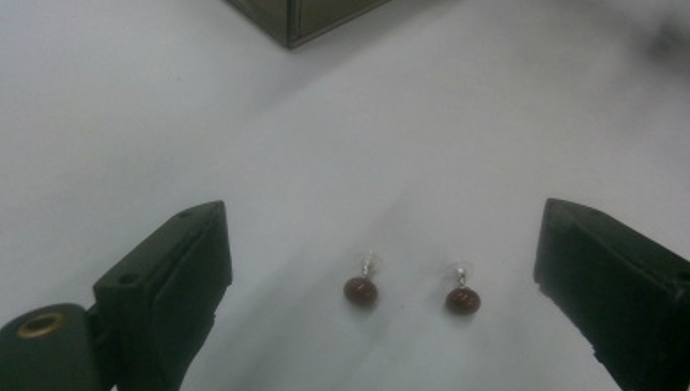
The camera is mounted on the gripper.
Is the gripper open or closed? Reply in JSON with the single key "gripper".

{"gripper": "open"}

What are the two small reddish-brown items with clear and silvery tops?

A pair of earrings

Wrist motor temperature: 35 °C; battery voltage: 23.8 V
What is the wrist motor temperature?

35 °C

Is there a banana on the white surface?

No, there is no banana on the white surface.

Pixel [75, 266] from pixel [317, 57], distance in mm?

~139 millimetres

